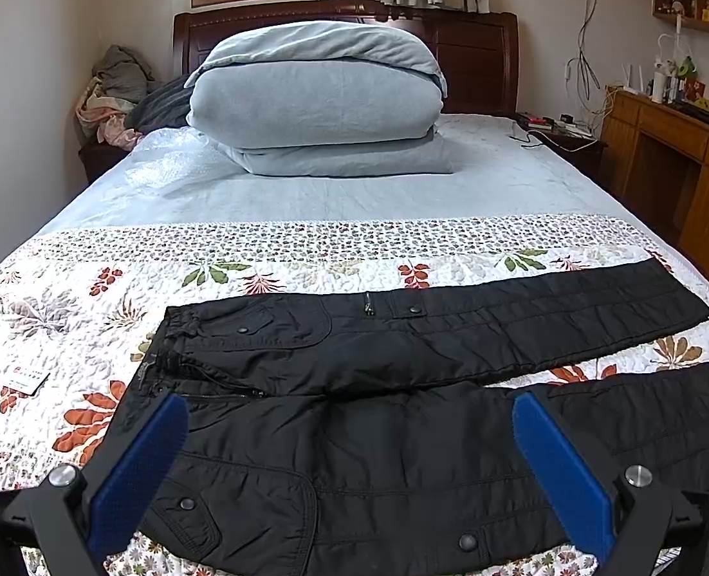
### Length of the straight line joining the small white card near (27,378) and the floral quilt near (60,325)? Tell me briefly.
About 13.7 cm.

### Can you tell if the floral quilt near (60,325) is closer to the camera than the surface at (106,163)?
Yes

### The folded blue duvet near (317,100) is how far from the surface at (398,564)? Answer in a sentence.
It's about 104.0 cm.

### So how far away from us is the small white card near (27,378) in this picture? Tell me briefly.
Somewhere near 43.2 cm.

